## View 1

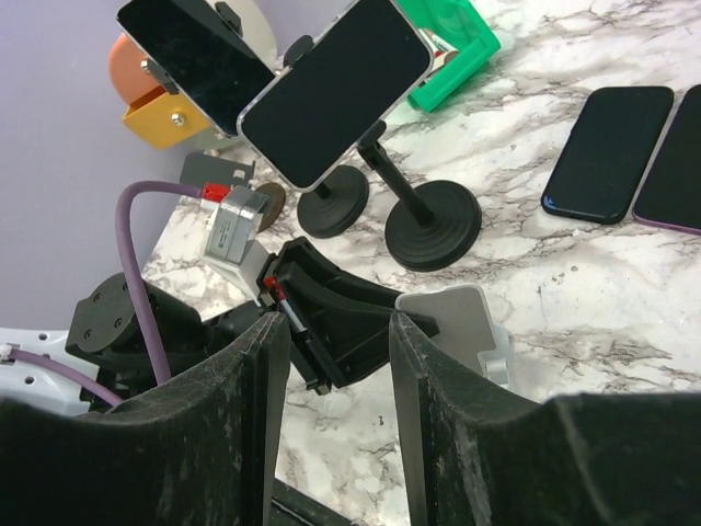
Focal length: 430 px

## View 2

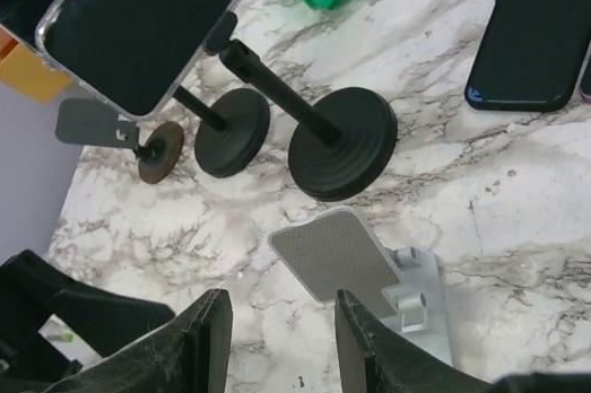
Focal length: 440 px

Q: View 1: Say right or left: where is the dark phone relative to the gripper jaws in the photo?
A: right
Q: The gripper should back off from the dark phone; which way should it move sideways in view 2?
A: right
